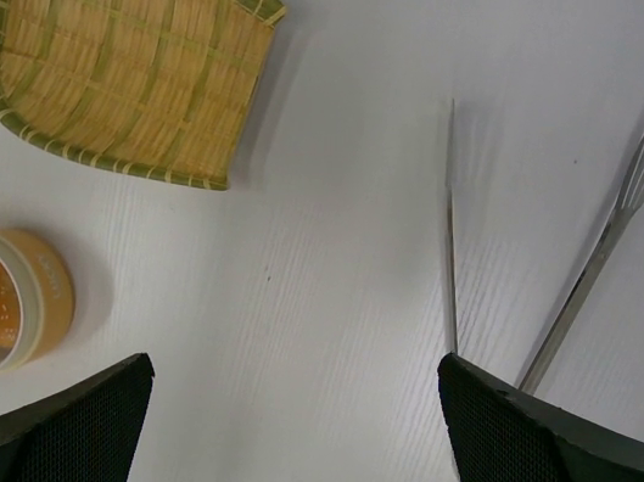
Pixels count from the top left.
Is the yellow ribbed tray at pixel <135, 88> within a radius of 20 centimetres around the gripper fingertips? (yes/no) No
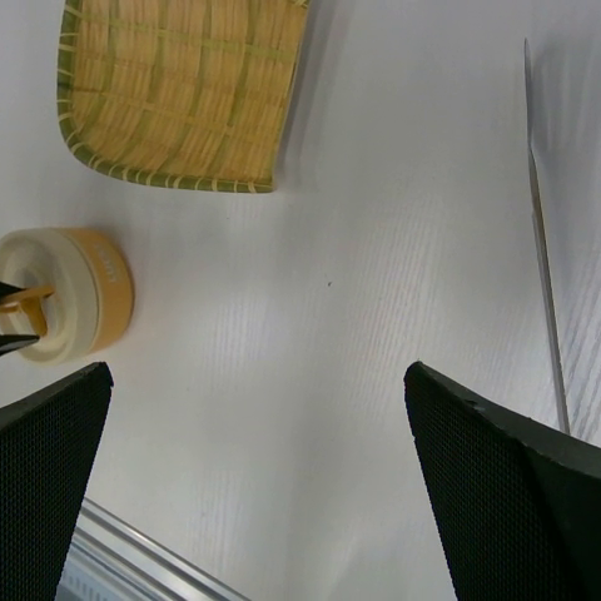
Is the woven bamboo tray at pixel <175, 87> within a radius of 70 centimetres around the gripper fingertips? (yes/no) Yes
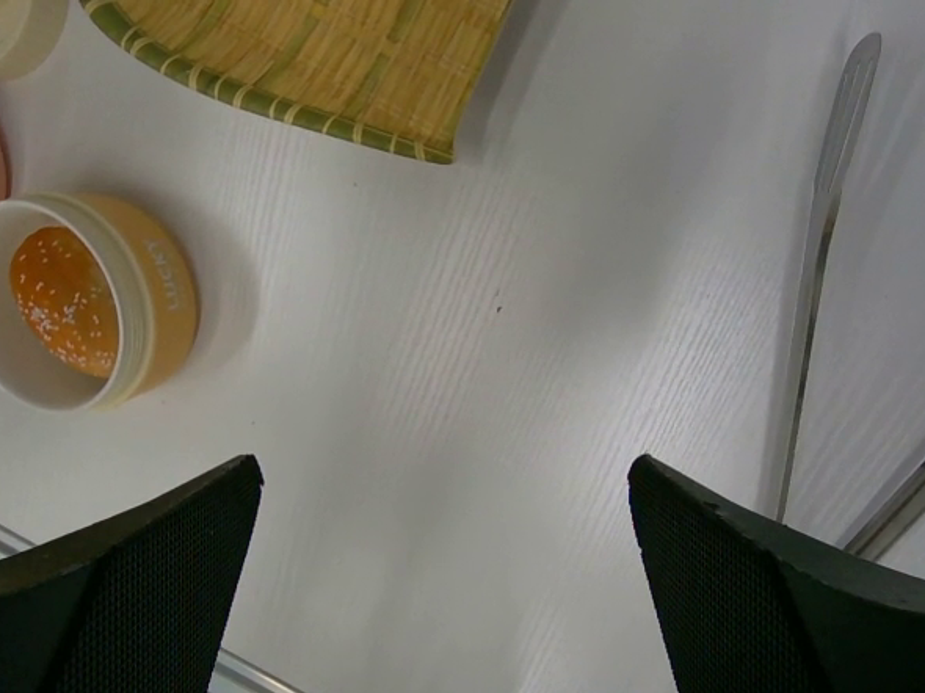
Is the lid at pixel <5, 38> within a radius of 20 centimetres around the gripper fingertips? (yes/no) No
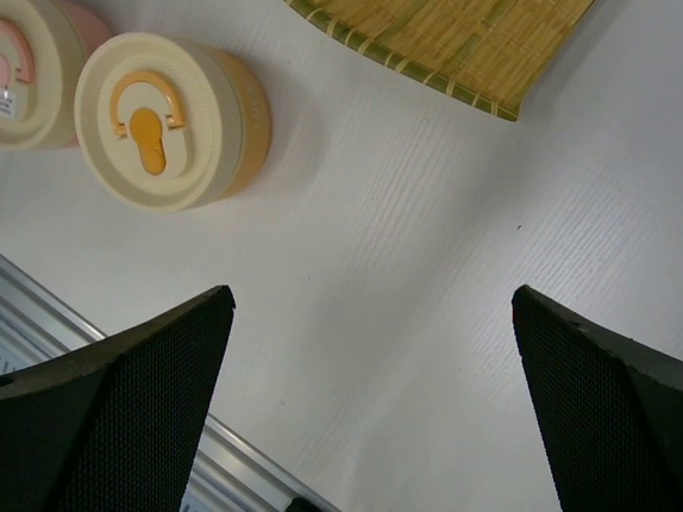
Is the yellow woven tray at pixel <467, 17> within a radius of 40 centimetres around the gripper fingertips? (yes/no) Yes
